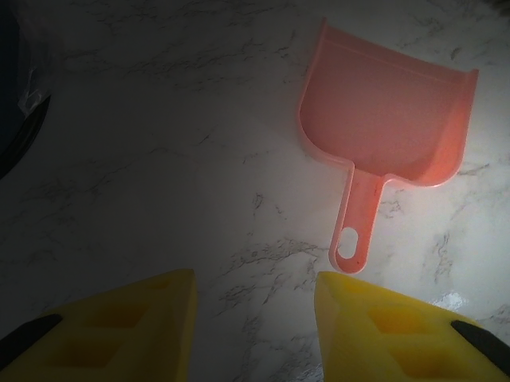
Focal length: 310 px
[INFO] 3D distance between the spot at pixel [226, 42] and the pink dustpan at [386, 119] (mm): 160
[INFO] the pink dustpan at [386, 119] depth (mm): 273
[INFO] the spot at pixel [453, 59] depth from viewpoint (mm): 281
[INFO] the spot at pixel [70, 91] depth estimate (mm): 277
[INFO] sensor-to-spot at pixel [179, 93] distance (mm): 277
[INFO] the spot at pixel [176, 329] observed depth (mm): 85
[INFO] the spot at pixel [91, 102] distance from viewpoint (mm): 276
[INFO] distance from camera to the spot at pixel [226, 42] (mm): 282
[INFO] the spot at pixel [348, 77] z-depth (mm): 277
